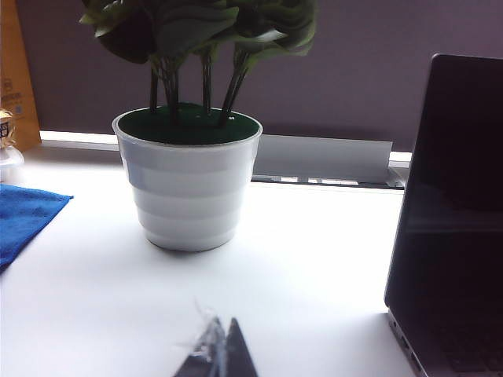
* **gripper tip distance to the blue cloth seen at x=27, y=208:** 0.45 m
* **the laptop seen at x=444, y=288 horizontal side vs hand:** right
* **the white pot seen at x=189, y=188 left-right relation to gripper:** left
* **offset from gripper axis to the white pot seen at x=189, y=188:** left 0.06 m, down 0.09 m
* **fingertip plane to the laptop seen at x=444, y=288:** 0.17 m
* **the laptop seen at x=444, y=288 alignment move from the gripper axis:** right 0.17 m, down 0.15 m
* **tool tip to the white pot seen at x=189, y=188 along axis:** 0.24 m
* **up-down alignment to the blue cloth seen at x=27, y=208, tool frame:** down 0.16 m
